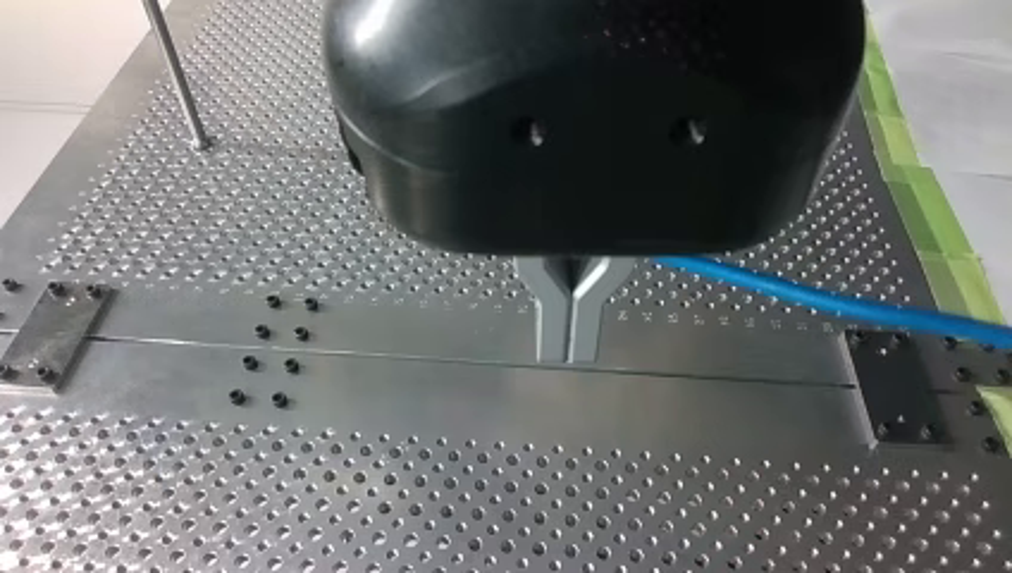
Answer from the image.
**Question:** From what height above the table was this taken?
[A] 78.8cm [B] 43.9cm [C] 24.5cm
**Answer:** B

